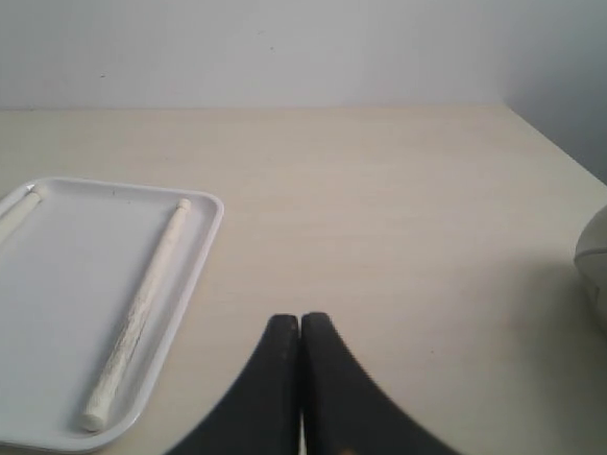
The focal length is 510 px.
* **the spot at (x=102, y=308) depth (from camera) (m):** 0.364
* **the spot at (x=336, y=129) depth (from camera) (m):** 0.628
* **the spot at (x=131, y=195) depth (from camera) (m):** 0.483
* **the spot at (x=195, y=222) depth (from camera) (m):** 0.455
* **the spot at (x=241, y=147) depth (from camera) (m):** 0.577
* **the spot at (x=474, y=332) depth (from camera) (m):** 0.366
